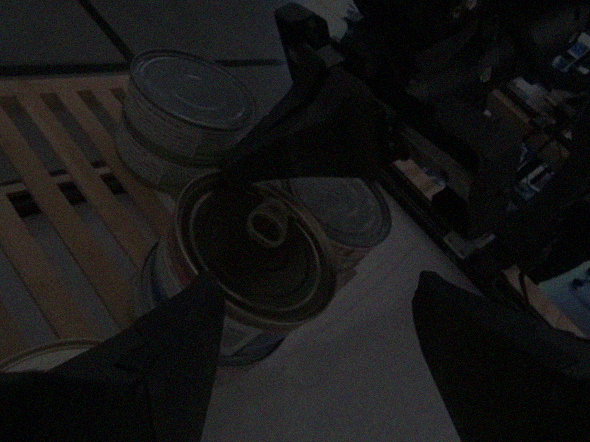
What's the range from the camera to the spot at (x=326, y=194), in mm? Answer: 264 mm.
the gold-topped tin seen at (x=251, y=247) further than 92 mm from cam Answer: Yes.
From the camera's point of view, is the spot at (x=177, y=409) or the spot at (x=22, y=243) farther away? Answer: The spot at (x=22, y=243).
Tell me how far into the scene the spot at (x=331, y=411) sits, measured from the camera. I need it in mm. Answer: 431 mm.
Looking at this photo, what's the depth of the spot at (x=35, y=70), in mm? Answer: 1817 mm.
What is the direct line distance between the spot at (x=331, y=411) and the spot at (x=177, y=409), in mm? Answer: 405 mm.
